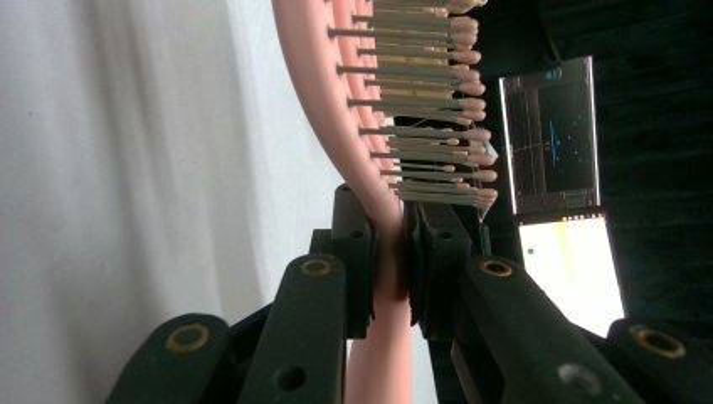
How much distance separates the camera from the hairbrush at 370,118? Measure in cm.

8 centimetres

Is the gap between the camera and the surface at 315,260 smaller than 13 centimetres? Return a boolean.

true

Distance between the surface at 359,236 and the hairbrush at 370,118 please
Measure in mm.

27 millimetres

